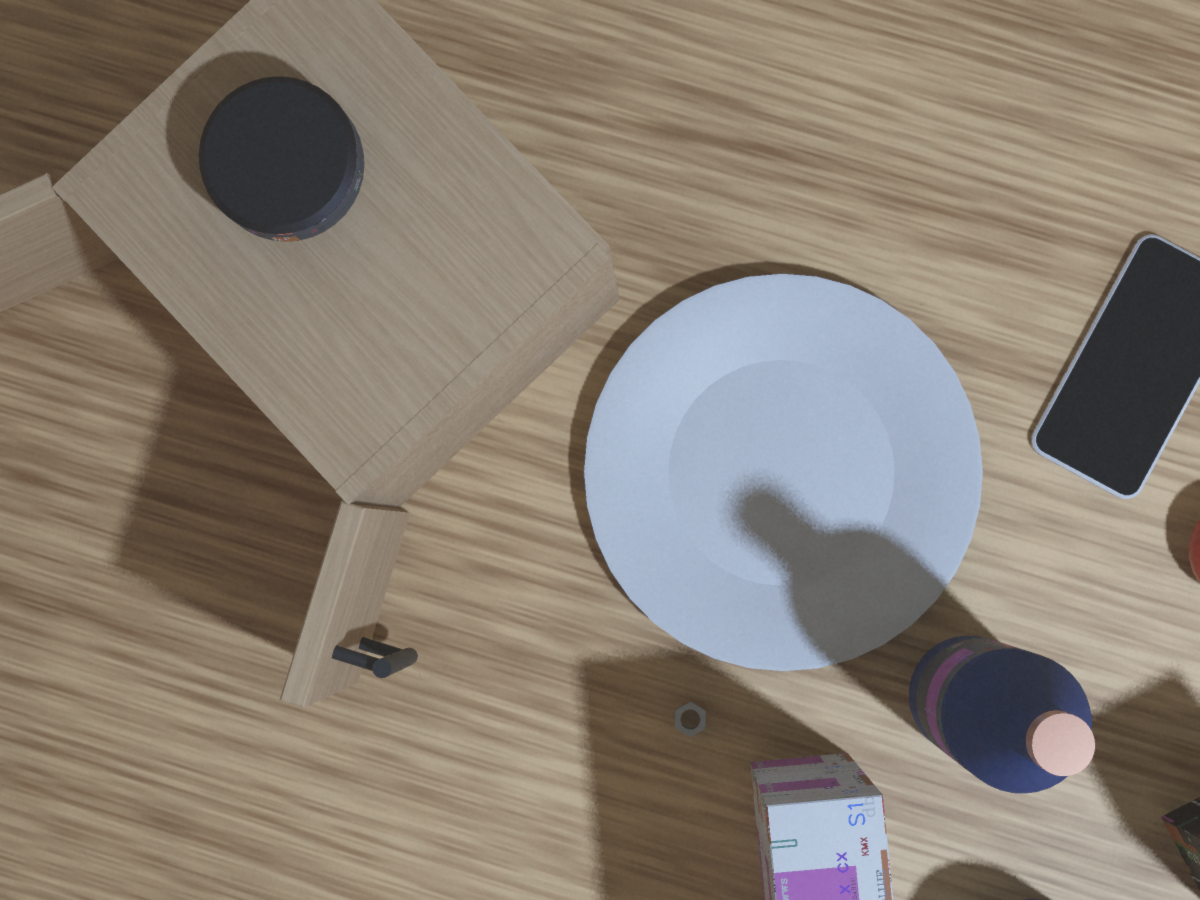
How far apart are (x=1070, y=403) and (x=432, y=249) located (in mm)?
431

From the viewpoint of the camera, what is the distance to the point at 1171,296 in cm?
125.3

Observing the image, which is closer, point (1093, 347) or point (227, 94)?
point (227, 94)

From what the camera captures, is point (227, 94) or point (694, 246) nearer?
point (227, 94)

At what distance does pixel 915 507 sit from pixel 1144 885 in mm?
277

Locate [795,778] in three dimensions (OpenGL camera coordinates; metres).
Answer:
(0.114, -0.191, -1.151)

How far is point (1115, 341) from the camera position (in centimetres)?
125.3

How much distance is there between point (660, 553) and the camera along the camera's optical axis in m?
1.254

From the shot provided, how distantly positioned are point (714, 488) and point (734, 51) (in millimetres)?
282

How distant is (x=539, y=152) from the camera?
4.198 feet

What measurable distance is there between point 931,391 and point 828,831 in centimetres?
32.3

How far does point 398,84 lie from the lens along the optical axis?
1090 mm

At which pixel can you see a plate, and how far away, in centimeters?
(783,472), 126.1 centimeters

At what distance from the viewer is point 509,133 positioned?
1.281m

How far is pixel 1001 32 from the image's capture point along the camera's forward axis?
1273 millimetres

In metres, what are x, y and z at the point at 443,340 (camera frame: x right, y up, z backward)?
(-0.085, 0.060, -1.082)

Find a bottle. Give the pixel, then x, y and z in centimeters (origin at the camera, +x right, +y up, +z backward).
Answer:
(1002, 713), at (20.8, -13.6, -102.6)

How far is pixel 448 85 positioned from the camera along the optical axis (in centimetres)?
108.9
